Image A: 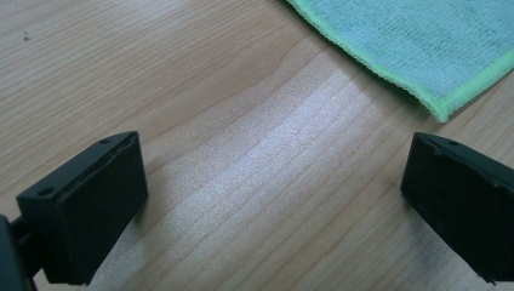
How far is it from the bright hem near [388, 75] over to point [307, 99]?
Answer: Looks like 3.7 centimeters.
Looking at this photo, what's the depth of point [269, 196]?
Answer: Estimated at 9.6 centimeters.
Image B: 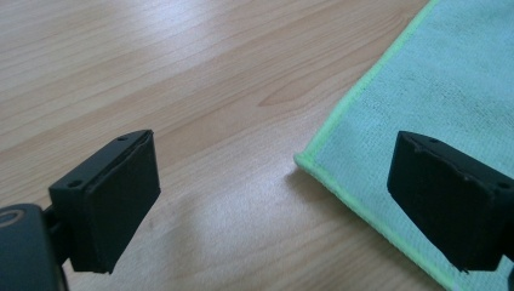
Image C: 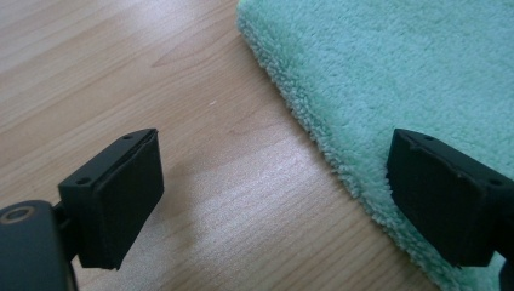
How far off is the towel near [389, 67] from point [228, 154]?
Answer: Roughly 7.6 centimeters in a straight line.
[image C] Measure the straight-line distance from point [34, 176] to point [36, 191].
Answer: Best guess: 0.7 centimeters.
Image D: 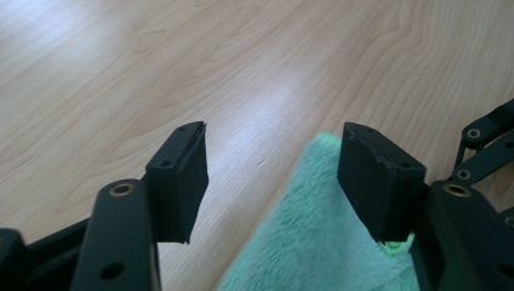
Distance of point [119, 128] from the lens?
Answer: 18.5 centimeters, roughly.
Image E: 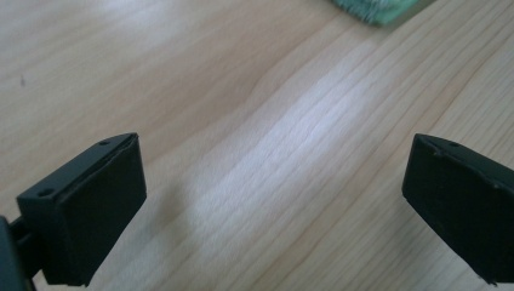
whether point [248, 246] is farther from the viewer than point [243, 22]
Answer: no
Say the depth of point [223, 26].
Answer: I'd say 14.9 centimeters.
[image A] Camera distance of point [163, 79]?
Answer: Estimated at 11.5 centimeters.
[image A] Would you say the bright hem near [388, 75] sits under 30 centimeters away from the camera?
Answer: yes
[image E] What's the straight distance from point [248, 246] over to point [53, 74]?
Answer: Close to 13.4 centimeters.
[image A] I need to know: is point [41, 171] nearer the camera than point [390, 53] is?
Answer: yes
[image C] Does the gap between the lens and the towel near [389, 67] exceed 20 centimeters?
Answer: no
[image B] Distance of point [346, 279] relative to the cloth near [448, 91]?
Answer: About 13.1 centimeters, straight-line.
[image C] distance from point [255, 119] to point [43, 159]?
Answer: Best guess: 9.3 centimeters.
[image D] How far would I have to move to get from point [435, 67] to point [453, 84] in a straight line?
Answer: Somewhere around 2.1 centimeters.
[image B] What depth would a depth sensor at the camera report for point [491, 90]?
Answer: Close to 16.2 centimeters.
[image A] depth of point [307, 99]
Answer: I'd estimate 11.2 centimeters.
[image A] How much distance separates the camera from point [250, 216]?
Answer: The depth is 9.4 centimeters.
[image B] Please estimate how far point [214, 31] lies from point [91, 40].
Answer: Estimated: 8.2 centimeters.
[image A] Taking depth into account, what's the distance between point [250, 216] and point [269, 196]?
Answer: 1.0 centimeters or so.
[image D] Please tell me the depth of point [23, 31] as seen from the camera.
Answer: Roughly 21.1 centimeters.
